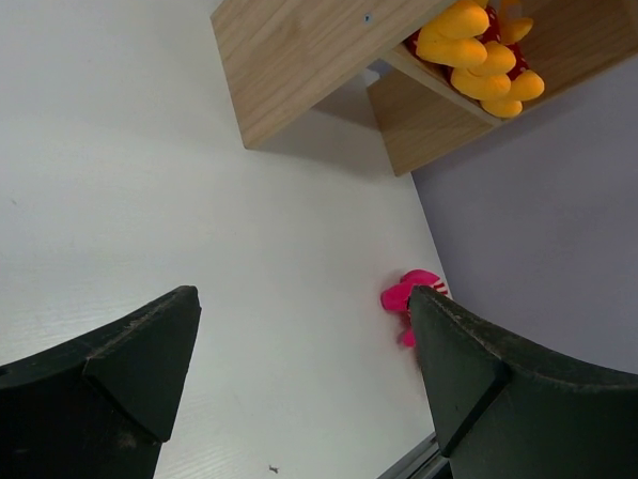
What's the camera depth reading for the spot at pixel (347, 253), in metres? Format: JSON
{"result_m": 0.617}
What's the camera depth reading for the spot at pixel (291, 444), in metres? Format: JSON
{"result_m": 0.424}
What's the camera depth reading for the spot at pixel (81, 30), in metres? Format: JSON
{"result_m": 0.408}
What's the camera depth reading for the spot at pixel (364, 191), in metres? Format: JSON
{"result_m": 0.715}
What's the camera depth reading for the spot at pixel (215, 334), in metres? Format: JSON
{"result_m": 0.403}
What's the camera depth reading for the spot at pixel (60, 210), in metres? Format: JSON
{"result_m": 0.335}
